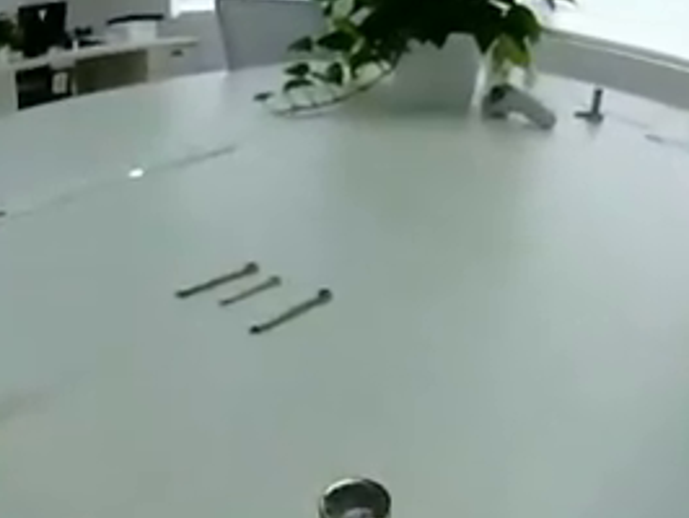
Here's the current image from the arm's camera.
(1) Is it more than 100cm from the camera to the point at 156,146?
Solution: no
(2) Depth-wise, the point at 330,299 or the point at 405,405: which comes first?
Solution: point at 405,405
(3) Depth check: is the point at 553,361 in front of the point at 666,317 from the camera's point of view?
Solution: yes
(4) Which has the lower depth value, the point at 651,369 or the point at 27,151?
Solution: point at 651,369
(5) How far is the point at 156,146 to the point at 405,405 (centimeters)? Round it. Leave out the unit.
Solution: 47
